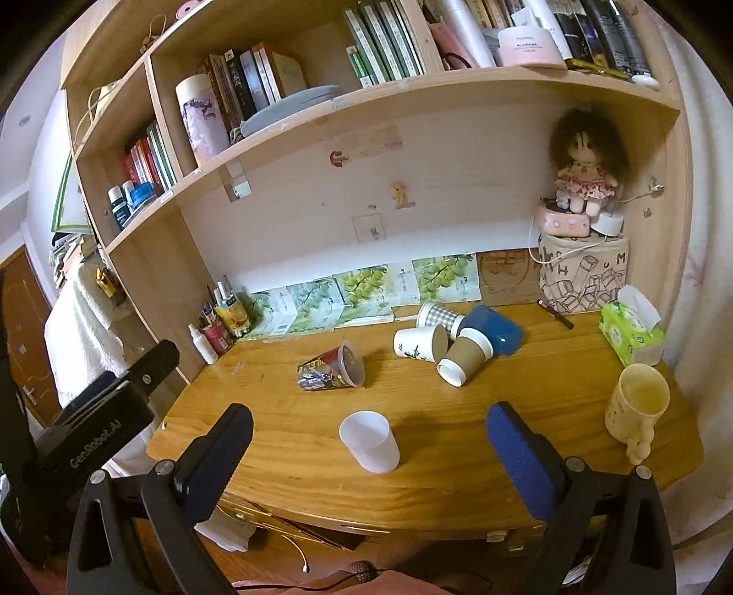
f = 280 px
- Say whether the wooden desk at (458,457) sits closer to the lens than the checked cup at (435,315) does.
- Yep.
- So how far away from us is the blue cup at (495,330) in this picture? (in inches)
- Approx. 18.0 in.
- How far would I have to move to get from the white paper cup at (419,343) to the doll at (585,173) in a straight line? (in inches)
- Approx. 18.4 in.
